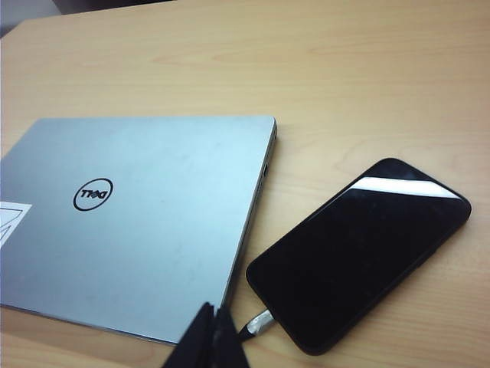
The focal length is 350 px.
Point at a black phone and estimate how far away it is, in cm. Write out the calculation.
Location: (360, 253)
Endpoints: (274, 320), (432, 178)
Size in pixels = sqrt((432 - 274)**2 + (320 - 178)**2) = 212 px
Physical size ~ 16.4 cm
Depth = focal length * physical size / size in pixels = 350 * 16.4 / 212 = 27.1 cm
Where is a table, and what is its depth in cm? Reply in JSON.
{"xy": [367, 85], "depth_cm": 38.8}
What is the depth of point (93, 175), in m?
0.358
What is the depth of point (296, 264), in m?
0.253
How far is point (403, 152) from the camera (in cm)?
31.6
